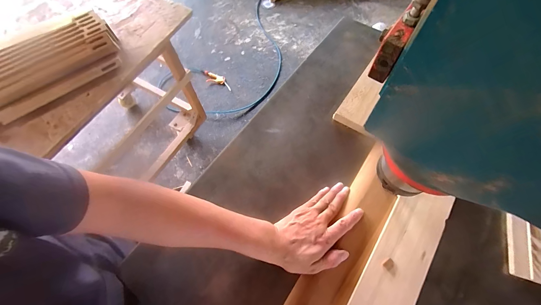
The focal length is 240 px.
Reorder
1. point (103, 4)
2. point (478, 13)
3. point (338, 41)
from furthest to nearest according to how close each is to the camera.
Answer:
point (103, 4), point (338, 41), point (478, 13)

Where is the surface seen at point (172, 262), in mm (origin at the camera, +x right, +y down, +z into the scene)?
(-171, 191, 425)

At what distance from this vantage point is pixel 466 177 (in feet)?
0.650

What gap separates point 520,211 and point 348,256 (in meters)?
0.244

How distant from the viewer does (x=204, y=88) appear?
1772 millimetres

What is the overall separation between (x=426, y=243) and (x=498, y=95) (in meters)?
0.337

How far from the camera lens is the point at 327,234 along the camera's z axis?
392 mm

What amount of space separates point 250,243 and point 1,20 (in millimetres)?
1384

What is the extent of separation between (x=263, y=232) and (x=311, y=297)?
0.122 meters

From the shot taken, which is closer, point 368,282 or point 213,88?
point 368,282

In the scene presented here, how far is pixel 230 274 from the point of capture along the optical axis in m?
0.420

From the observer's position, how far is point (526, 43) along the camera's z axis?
117 millimetres

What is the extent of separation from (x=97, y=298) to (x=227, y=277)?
18.7 centimetres

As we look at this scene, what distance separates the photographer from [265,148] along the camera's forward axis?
512mm

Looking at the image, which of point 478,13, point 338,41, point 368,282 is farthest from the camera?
point 338,41

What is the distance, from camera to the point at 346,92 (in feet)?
1.798

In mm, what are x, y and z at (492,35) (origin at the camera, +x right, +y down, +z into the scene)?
(111, -59, 122)

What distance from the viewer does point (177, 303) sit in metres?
0.401

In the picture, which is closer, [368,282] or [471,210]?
[368,282]

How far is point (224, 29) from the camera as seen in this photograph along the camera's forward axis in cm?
197.8

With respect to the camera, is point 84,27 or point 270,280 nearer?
point 270,280

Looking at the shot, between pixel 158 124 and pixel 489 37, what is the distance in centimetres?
180.8

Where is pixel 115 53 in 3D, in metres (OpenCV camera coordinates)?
(-0.510, -0.325, 0.802)
